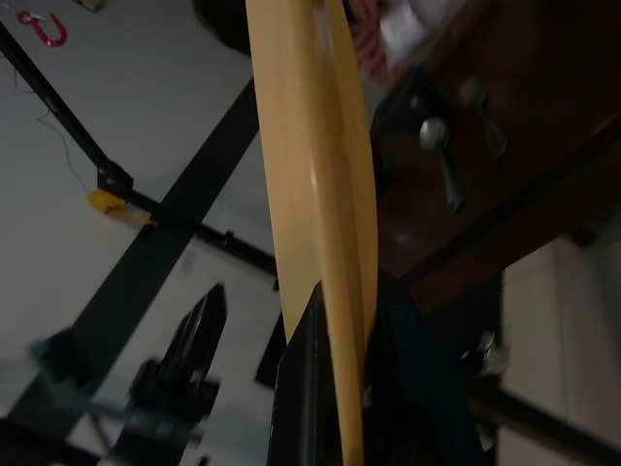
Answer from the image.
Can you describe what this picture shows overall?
A dim, tilted and blurry indoor view has a pale yellow or cream curved object close to the camera, running down the middle. Metal spoon-like utensils lie on a dark reddish-brown surface to the right. On the left are a pale floor with dark bands, a black bar and a few small items, including a red hook-shaped one.
How far is pixel (424, 111) from me, looking through this camera?
459 millimeters
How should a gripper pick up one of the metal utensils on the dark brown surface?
Pinch it across the narrow handle.
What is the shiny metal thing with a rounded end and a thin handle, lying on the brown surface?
It looks like a spoon.
How far off is the point located at (315, 185) from pixel (423, 338)?
36 millimeters
